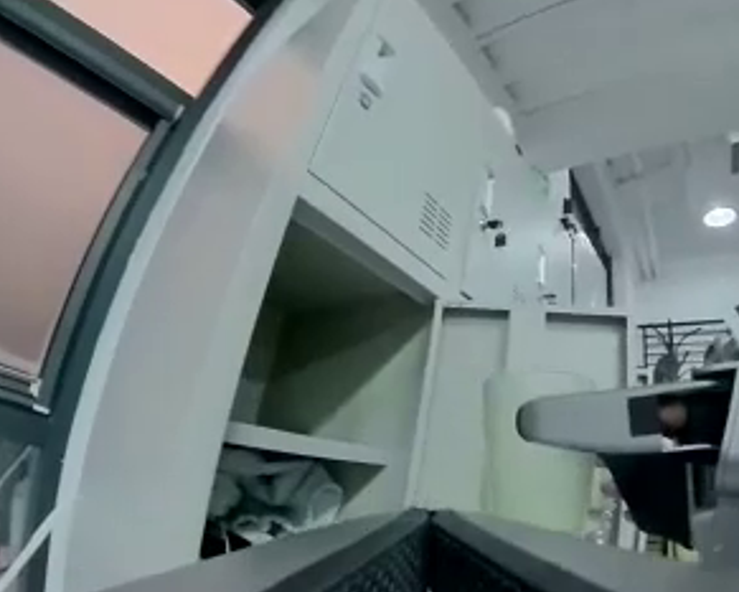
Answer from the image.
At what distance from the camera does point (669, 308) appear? I'd say 5.462 metres.
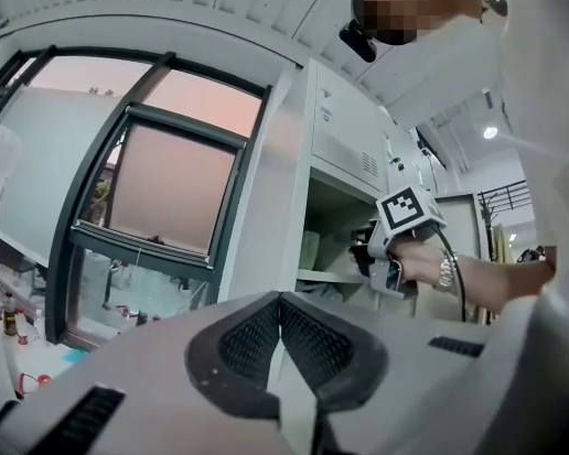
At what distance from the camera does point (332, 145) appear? I'd say 0.371 metres.
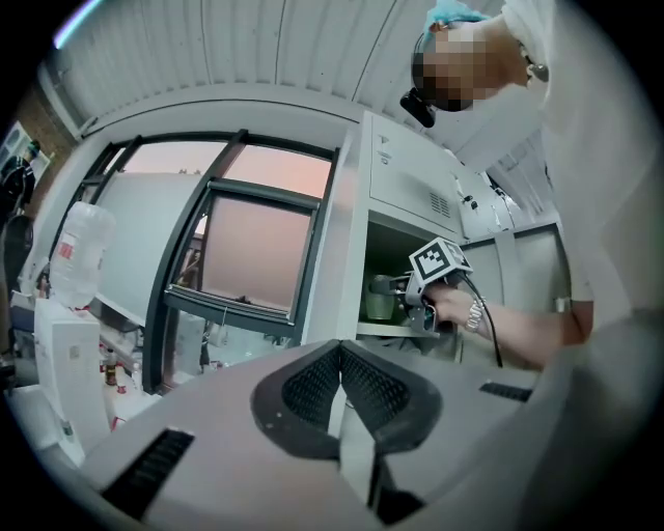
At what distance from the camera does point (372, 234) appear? I'd say 0.370 metres.
